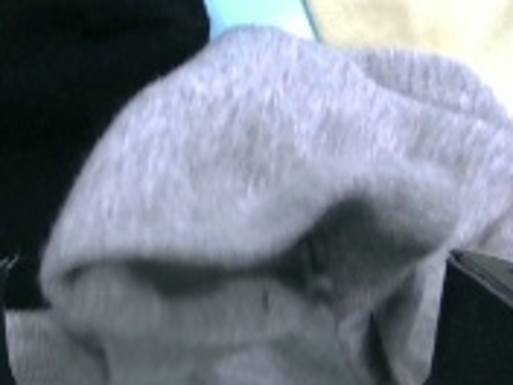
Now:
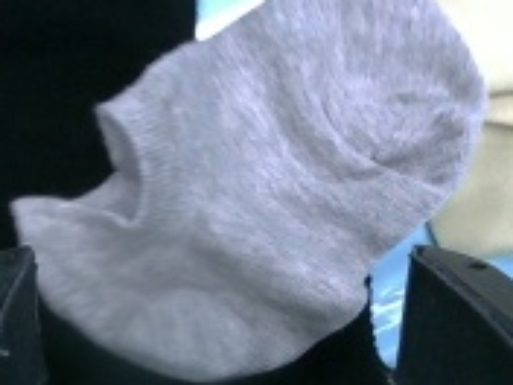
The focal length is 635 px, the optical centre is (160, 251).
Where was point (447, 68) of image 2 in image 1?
hidden
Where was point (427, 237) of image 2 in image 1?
hidden
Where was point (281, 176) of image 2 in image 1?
hidden
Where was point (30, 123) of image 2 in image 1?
[8, 228]
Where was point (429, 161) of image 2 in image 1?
hidden
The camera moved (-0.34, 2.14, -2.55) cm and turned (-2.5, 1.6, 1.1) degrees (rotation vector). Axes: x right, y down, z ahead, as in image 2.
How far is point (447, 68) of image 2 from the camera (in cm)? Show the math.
Match in image 1: hidden, so can't triangulate
Estimated depth ≈ 17.0 cm
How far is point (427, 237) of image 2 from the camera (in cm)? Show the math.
Match in image 1: hidden, so can't triangulate
Estimated depth ≈ 19.0 cm
